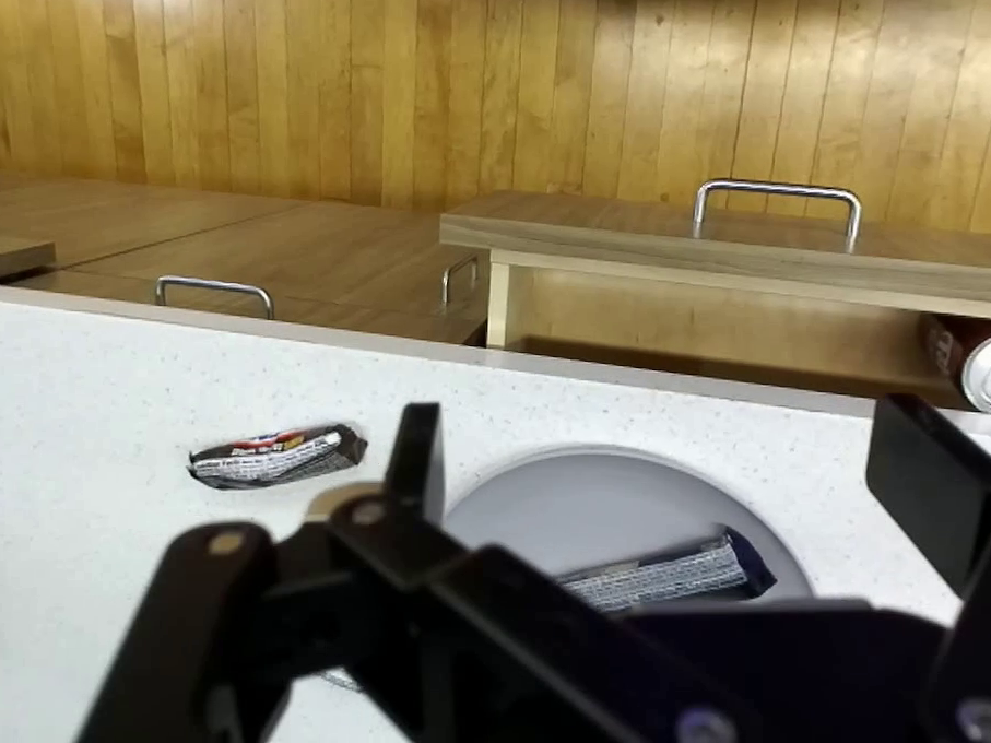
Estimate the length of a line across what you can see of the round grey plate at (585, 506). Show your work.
Physical span ≈ 19.0 cm
Opposite edges: (464, 497), (773, 532)
Apparent span = sqrt((773 - 464)^2 + (532 - 497)^2) = 311 px
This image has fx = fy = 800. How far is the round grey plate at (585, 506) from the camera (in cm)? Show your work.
Depth = focal length * physical span / apparent span = 800 * 19.0 / 311 = 48.9 cm
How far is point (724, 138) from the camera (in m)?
1.24
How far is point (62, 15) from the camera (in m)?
1.52
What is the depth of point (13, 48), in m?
1.57
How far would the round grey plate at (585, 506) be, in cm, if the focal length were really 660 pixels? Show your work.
Depth = focal length * physical span / apparent span = 660 * 19.0 / 311 = 40.3 cm
